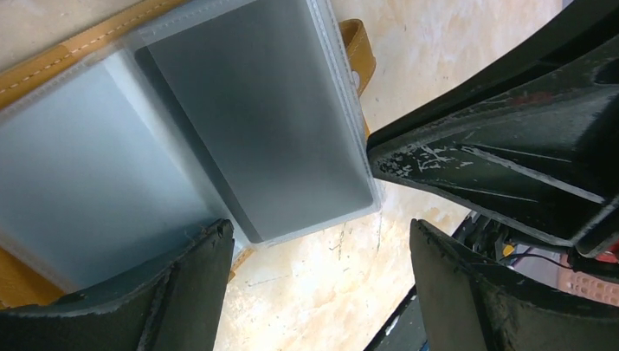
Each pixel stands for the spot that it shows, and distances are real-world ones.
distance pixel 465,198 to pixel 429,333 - 0.05 metres.
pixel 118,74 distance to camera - 0.11 metres.
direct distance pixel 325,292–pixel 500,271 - 0.14 metres.
